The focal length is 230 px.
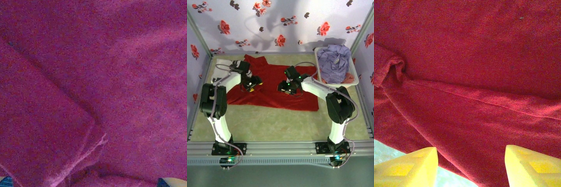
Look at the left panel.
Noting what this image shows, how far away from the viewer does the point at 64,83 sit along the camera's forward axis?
124mm

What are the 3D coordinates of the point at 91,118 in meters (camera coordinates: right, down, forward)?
(-0.001, 0.014, 0.133)

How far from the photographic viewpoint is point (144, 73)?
151mm

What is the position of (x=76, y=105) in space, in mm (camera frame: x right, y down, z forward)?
(-9, 7, 128)

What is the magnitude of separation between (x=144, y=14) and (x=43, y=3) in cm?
6.1

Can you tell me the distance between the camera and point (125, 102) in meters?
0.150

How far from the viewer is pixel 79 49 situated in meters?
0.123

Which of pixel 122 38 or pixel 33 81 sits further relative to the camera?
pixel 122 38

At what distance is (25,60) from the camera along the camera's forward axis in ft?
0.359

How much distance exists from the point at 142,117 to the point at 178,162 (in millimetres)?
70

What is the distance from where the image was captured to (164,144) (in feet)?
0.606

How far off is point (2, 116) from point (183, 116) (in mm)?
138

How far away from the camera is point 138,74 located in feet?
0.486

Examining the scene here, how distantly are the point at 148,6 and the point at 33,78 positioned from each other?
0.255 feet

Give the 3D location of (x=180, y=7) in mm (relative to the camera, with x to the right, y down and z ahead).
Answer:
(54, -53, 149)

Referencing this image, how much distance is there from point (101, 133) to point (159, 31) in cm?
7.2

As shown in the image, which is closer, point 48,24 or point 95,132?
point 48,24

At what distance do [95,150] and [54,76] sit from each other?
58mm

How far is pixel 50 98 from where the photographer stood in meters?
0.118

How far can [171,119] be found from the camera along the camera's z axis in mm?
179
